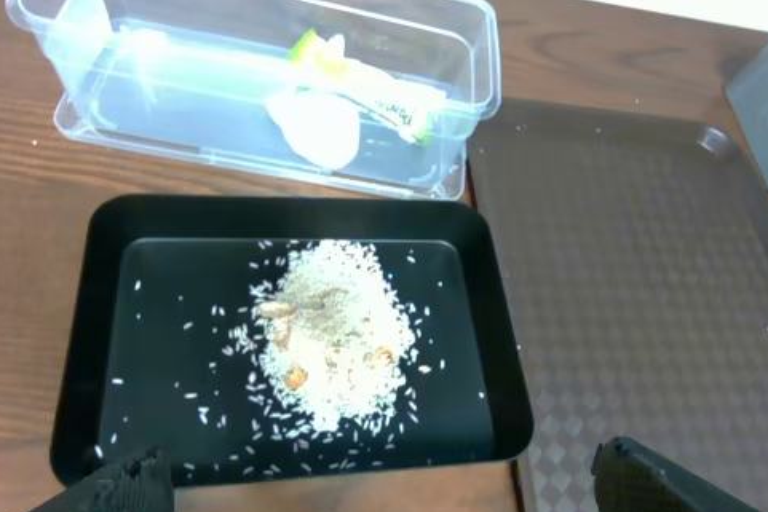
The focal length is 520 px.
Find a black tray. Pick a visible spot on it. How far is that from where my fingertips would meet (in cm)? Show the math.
Where the fingertips would meet: at (374, 468), depth ≈ 9.5 cm
Black tray: at (171, 249), depth ≈ 36.9 cm
Ahead = object depth - fingertip depth = 36.9 - 9.5 = 27.4 cm
Right of the fingertips ≈ -14.7 cm
Down from the fingertips ≈ -5.9 cm
Straight-line distance = sqrt(ahead^2 + right^2 + down^2) = sqrt(27.4^2 + (-14.7)^2 + (-5.9)^2) = 31.6 cm
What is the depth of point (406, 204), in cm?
38.3
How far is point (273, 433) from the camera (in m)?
0.325
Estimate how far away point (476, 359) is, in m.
0.374
